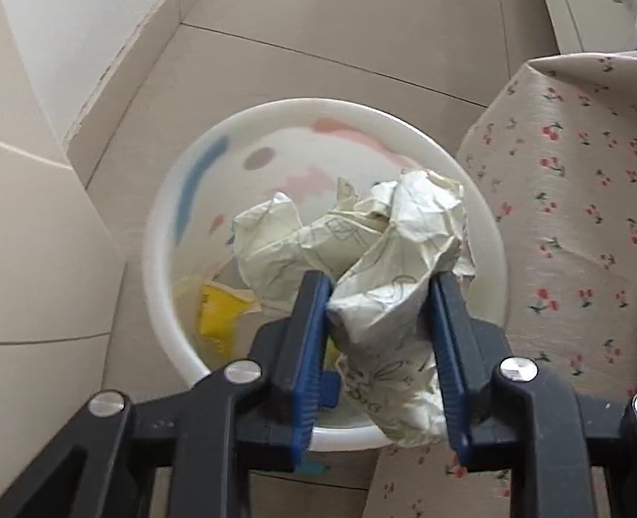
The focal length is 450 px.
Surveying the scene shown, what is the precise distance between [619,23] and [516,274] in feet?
1.839

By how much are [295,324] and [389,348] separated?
0.085ft

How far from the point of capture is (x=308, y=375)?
3.40 inches

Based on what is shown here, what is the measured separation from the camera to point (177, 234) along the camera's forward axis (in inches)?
9.17

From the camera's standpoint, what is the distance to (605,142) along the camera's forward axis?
0.879 ft

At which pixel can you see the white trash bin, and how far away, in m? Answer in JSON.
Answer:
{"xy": [324, 122], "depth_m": 0.257}

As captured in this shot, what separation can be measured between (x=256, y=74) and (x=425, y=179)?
576 mm

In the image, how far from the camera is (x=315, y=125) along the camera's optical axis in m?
0.259

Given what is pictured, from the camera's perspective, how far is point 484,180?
1.014ft

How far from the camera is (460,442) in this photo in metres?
0.071

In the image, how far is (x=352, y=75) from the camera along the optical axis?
67.1cm

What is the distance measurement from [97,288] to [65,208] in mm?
123

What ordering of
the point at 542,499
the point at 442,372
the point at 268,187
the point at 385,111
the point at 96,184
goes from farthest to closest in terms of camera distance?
the point at 385,111 > the point at 96,184 > the point at 268,187 > the point at 442,372 > the point at 542,499

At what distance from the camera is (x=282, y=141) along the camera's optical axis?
26.5 centimetres

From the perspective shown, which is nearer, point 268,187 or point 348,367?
point 348,367

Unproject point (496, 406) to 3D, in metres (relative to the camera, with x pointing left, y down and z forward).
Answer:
(-0.031, 0.028, 0.076)

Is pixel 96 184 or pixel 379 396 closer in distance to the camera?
pixel 379 396

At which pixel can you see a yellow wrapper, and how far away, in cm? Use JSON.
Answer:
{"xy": [221, 314], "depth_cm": 33.1}

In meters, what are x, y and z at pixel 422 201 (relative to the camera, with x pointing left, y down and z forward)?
(-0.030, -0.016, 0.127)
